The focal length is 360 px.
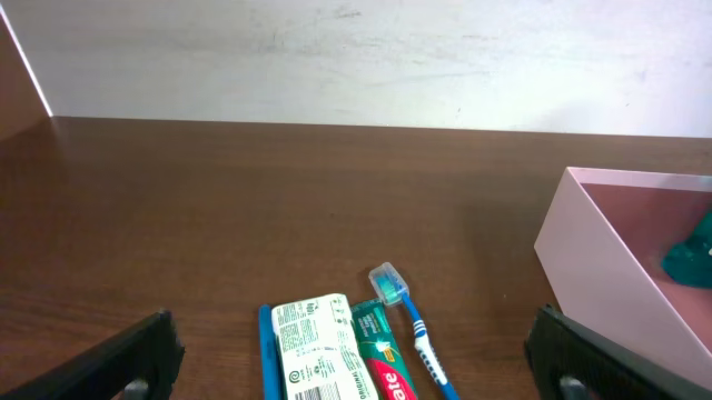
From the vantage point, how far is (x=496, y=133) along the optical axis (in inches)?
23.48

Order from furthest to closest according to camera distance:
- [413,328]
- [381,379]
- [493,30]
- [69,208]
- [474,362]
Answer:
[493,30], [69,208], [413,328], [474,362], [381,379]

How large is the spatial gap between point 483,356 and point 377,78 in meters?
0.432

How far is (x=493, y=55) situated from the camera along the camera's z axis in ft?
1.762

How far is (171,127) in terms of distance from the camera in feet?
1.925

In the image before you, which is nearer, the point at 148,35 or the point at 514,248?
the point at 514,248

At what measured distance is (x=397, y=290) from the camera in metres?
0.298

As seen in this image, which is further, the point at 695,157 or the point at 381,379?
the point at 695,157

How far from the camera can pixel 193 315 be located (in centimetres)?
28.9

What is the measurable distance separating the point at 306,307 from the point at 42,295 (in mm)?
233

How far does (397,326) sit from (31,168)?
516mm

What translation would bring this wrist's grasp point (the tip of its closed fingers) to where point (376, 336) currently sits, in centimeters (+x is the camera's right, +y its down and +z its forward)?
(1.5, 6.4, 16.5)

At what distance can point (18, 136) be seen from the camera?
1.806ft

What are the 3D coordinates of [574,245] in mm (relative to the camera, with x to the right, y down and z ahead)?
(175, 35, 289)

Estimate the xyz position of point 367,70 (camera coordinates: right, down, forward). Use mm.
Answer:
(16, -202, 558)

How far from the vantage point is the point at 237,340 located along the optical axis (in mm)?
271

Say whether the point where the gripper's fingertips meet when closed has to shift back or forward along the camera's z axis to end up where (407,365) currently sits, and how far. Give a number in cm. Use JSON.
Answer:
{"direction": "forward", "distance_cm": 16.3}

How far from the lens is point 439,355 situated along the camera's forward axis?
266 millimetres

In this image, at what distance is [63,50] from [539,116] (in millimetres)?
761

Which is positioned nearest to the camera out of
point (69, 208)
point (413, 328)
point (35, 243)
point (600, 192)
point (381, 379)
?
point (381, 379)

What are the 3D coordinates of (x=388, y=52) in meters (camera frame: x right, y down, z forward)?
(0.048, -0.224, 0.542)

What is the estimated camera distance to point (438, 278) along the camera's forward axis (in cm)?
32.9

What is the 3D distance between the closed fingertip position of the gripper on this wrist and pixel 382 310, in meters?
0.197

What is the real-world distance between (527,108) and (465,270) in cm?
37.0

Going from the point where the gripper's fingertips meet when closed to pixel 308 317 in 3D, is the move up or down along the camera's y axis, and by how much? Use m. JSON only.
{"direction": "down", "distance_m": 0.047}

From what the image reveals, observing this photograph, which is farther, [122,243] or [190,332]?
[122,243]

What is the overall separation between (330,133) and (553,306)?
0.398m
